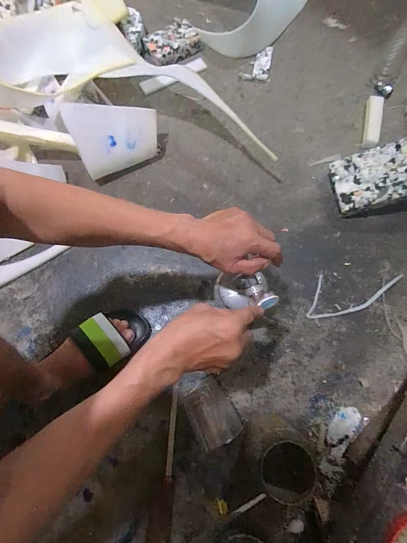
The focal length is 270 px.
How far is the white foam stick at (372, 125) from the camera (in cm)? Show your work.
Opposite edges: (376, 95), (369, 148)
True size ≈ 13.3 cm
Apparent size = √((376 − 369)² + (148 − 95)²) = 53 px
Depth = focal length × true size / apparent size = 270 × 13.3 / 53 = 67.8 cm
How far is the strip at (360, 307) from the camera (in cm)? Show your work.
Opposite edges: (318, 278), (403, 277)
True size ≈ 18.0 cm
Apparent size = √((403 − 318)² + (278 − 277)²) = 85 px
Depth = focal length × true size / apparent size = 270 × 18.0 / 85 = 57.2 cm
